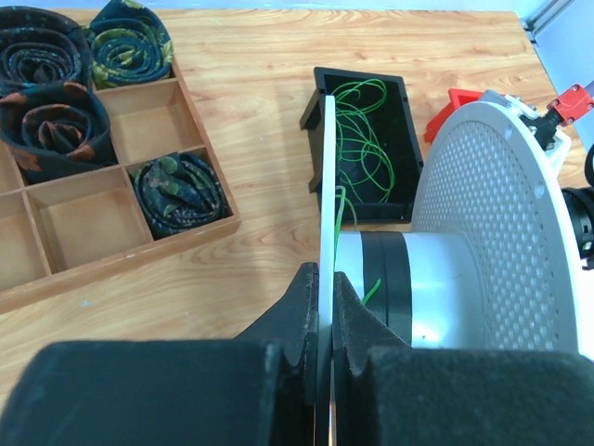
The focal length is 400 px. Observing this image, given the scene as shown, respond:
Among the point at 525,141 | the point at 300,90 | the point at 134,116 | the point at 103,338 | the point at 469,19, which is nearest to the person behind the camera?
the point at 525,141

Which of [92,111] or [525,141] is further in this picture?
[92,111]

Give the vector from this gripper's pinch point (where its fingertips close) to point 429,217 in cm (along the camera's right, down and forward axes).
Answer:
(6.0, -2.3, 6.1)

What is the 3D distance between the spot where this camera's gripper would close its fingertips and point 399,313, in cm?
3.2

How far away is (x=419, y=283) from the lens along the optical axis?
0.152 m

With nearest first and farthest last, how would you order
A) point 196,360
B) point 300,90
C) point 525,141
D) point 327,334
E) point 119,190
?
1. point 196,360
2. point 327,334
3. point 525,141
4. point 119,190
5. point 300,90

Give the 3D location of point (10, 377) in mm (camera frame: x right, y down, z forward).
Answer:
(-248, 134, 362)

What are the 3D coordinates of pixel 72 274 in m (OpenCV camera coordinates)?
(-0.192, 0.044, 0.358)

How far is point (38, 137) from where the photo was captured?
15.14 inches

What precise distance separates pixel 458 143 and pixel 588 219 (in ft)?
0.564

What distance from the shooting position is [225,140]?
49.4cm

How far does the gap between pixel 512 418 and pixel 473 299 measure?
0.415 ft

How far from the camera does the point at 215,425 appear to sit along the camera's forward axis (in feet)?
0.100

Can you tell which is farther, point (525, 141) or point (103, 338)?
point (103, 338)

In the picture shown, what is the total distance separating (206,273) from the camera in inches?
17.17

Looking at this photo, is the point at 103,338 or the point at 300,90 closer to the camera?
the point at 103,338

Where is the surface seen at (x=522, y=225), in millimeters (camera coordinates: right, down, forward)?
(70, 1, 119)

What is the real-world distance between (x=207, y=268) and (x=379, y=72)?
393 millimetres

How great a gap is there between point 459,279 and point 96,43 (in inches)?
17.64

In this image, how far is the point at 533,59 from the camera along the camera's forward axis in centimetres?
73.1

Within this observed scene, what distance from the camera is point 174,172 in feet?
1.293

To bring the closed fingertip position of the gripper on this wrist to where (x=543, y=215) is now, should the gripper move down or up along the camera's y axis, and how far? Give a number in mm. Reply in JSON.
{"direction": "up", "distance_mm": 22}

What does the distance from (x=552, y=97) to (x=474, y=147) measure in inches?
28.33

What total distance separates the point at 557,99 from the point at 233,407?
0.279 meters

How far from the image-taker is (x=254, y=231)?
0.466m

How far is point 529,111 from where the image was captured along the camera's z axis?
0.779 feet

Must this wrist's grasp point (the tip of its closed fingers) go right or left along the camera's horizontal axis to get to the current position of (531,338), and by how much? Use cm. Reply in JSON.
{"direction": "right", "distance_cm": 5.7}
